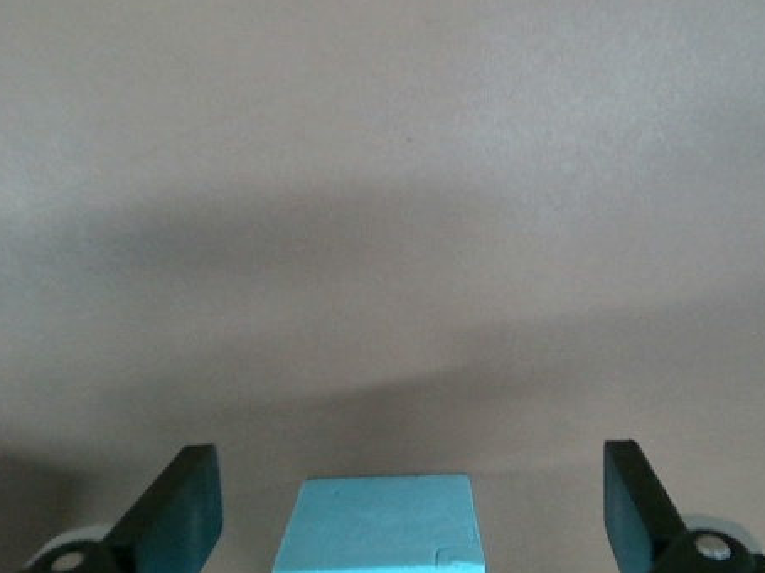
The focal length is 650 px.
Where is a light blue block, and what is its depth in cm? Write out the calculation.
Pixel: (378, 548)
Edges: (280, 544), (481, 544)
Size in pixels = 481 - 280 = 201 px
True size ~ 6.2 cm
Distance from the camera = focal length * true size / size in pixels = 650 * 6.2 / 201 = 20.0 cm
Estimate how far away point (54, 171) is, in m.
0.231
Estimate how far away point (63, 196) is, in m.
0.232
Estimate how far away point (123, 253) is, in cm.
23.4
